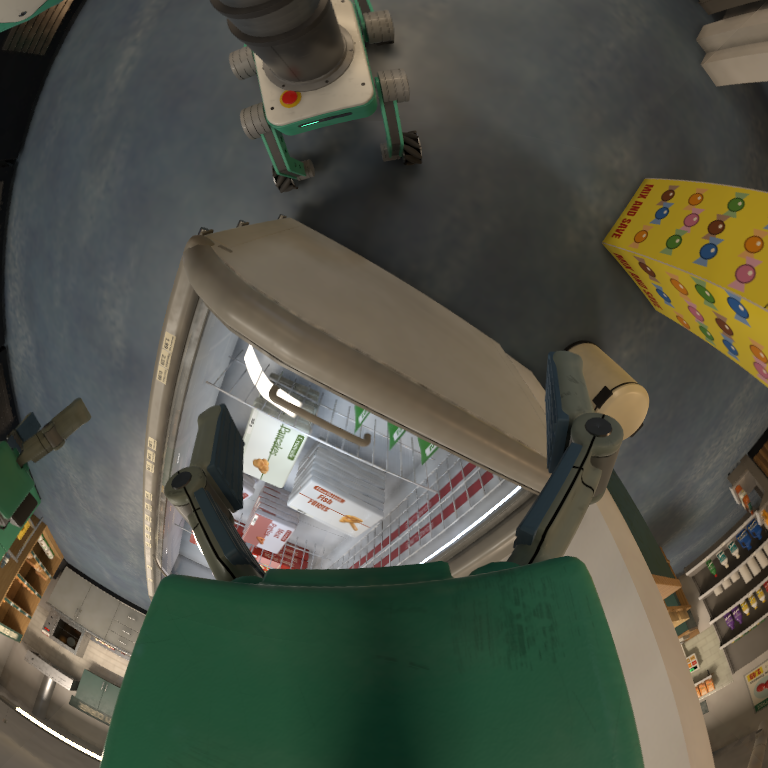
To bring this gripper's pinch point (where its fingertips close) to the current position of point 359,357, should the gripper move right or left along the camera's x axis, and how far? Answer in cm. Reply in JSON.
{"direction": "left", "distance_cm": 3.2}

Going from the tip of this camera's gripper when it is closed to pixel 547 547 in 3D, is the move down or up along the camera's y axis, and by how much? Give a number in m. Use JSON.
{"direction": "down", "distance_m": 0.026}

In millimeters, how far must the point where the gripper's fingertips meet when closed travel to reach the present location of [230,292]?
365

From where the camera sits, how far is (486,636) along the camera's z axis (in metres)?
0.03

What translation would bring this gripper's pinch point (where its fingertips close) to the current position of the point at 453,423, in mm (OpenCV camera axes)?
(100, 49, 343)

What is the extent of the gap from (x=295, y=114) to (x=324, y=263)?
0.35 m

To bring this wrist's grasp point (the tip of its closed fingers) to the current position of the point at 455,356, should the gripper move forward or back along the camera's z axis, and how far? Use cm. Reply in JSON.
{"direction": "forward", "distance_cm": 57.0}

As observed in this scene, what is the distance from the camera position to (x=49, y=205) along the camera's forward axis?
0.84 m

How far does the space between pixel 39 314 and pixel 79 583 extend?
487.5 centimetres

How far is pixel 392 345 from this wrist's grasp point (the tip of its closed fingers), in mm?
419

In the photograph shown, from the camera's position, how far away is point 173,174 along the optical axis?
2.871ft

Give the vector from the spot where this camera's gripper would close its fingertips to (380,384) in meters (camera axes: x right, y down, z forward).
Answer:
(-0.004, -0.007, 0.313)

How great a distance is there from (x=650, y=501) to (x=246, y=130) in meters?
2.91

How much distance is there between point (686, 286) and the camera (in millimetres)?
653

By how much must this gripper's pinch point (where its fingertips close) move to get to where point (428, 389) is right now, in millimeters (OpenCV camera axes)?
(66, 1, 364)

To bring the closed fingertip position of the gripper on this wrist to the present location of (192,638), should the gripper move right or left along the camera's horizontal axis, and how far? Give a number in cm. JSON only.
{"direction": "left", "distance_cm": 2.8}

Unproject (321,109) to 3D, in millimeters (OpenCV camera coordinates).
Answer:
(-128, -563, 516)

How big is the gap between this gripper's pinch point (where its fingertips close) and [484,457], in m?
0.41

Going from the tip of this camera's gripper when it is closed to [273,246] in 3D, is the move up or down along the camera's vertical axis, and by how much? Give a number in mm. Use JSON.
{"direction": "up", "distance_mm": 287}

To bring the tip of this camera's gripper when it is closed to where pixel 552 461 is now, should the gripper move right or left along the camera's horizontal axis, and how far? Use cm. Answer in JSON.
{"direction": "right", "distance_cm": 5.1}
